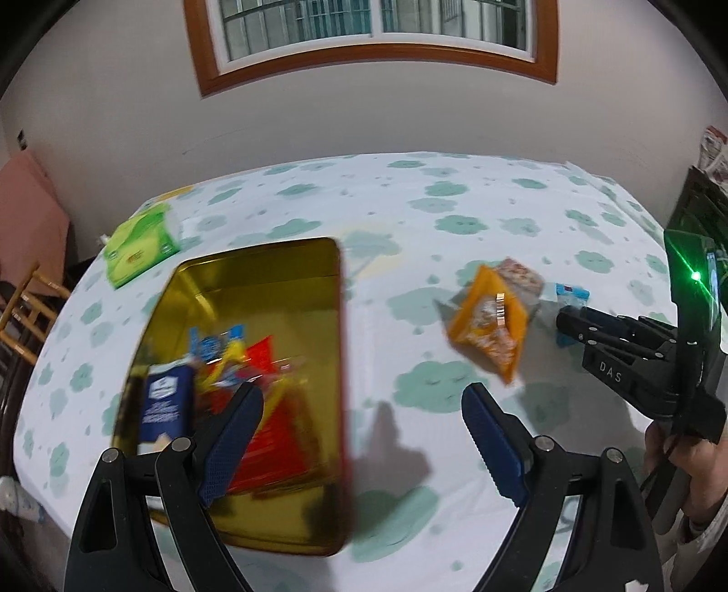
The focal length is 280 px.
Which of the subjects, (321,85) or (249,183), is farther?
(321,85)

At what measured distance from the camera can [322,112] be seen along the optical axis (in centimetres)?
92.4

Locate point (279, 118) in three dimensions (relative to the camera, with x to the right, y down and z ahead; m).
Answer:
(-0.345, -0.793, 0.933)

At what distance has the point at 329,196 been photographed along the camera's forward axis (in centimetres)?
39.5

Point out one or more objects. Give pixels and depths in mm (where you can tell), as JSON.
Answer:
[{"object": "gold tin", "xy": [255, 260], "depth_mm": 252}, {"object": "orange packet", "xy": [489, 328], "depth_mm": 183}, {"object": "green packet", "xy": [141, 246], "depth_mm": 305}, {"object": "red packet", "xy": [278, 437], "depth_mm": 146}, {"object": "navy biscuit packet", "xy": [166, 405], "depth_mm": 156}, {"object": "wooden chair", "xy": [23, 310]}]

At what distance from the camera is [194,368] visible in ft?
0.58

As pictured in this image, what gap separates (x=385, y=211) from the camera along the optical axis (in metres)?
0.35

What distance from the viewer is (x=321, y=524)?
13.9 centimetres

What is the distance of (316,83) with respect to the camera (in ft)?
2.71

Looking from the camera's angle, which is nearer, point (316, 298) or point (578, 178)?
point (316, 298)

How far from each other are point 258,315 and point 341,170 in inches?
12.89

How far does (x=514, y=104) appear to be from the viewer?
32.06 inches

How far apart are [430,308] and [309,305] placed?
0.11 metres

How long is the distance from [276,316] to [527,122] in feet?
4.28

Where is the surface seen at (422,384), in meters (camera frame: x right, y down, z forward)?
(0.044, 0.055, 0.200)

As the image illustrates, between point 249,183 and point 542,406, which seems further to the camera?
point 249,183

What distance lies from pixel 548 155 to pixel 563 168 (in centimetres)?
74.3

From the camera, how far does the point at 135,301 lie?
11.41 inches
